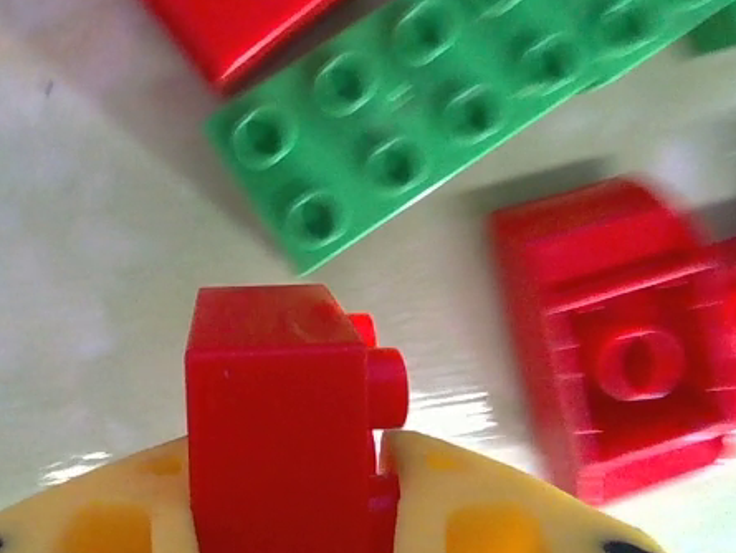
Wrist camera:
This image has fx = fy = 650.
**Question:** In camera depth, does carrying the red lego @ (290, 393) to the green brick @ (333, 144) take it farther from the lens or closer to the lens?
**Answer:** Farther

**Question:** Is the green brick @ (333, 144) under 1.4 cm wide? Yes or no?
**Answer:** No

**Question:** From the red lego @ (290, 393), is the green brick @ (333, 144) down or up in the frame?
**Answer:** Up

